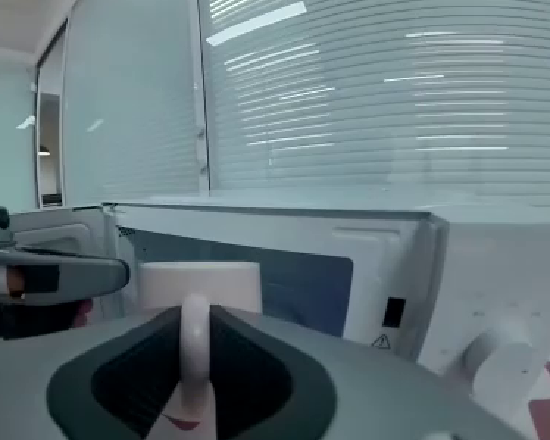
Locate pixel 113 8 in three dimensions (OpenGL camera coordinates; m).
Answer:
(-0.723, 1.093, -0.632)

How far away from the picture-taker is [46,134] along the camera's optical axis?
1428 millimetres

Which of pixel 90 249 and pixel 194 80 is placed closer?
pixel 90 249

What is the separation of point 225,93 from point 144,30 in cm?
54.3

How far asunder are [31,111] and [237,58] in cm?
261.7

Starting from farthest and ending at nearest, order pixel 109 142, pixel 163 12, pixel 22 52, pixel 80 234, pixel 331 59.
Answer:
pixel 22 52, pixel 109 142, pixel 163 12, pixel 331 59, pixel 80 234

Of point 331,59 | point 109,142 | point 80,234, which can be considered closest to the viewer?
point 80,234

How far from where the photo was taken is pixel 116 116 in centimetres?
69.7

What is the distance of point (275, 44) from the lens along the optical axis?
46.1 centimetres

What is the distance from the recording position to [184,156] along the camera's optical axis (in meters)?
0.59

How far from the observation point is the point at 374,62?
411mm

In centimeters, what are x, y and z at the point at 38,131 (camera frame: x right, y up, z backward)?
(-240.0, 92.9, -135.0)

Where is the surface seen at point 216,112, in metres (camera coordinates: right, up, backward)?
(-0.142, 0.286, -0.534)

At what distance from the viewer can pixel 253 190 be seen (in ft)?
1.69

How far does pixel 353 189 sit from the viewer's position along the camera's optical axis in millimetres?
462

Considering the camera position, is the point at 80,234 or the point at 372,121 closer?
the point at 80,234

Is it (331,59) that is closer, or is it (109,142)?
(331,59)

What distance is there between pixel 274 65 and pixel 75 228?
1.755 ft

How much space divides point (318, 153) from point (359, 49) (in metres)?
0.25

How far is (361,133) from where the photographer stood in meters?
0.45

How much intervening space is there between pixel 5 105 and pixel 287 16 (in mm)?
2804

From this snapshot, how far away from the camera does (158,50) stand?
56.7 cm

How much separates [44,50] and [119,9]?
161.5 cm
